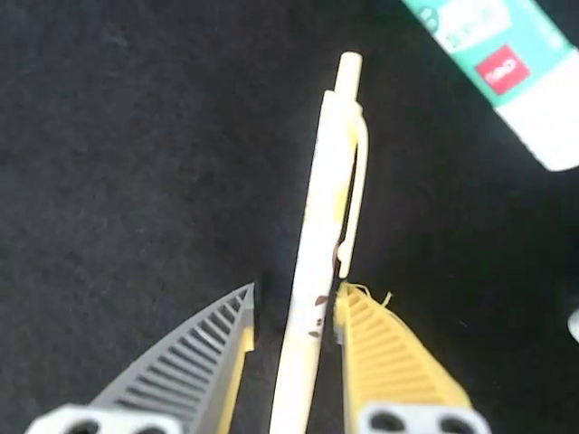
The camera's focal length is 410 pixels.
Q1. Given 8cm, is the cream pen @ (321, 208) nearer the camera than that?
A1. No.

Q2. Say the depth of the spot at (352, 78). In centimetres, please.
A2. About 11.6cm.

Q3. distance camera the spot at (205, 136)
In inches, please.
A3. Around 4.8in.

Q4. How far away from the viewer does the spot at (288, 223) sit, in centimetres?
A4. Roughly 12.8cm.

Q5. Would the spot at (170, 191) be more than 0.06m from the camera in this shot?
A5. Yes.

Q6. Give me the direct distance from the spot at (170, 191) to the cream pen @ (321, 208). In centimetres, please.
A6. I'd say 4.8cm.

